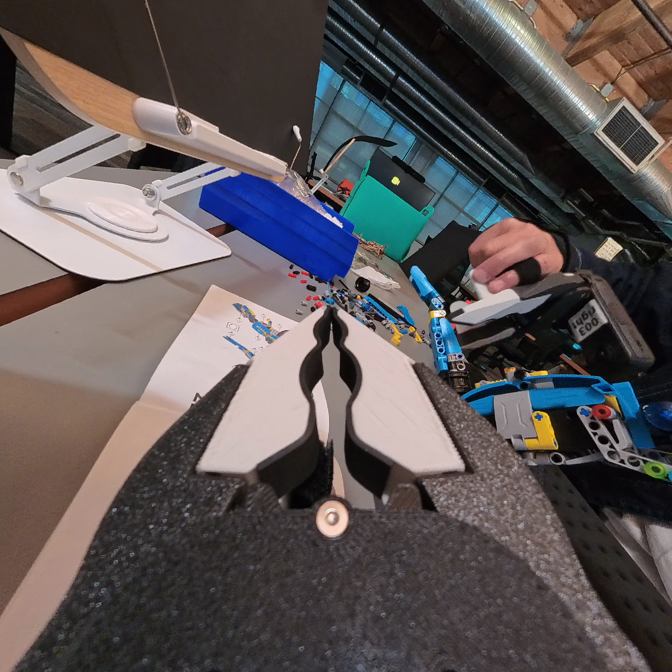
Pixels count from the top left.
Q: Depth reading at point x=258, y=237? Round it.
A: approximately 20 in
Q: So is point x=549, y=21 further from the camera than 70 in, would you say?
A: yes
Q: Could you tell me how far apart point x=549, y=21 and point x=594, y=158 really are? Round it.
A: approximately 59 in
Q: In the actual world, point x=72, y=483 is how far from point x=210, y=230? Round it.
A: approximately 16 in
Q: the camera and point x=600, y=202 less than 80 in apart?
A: no
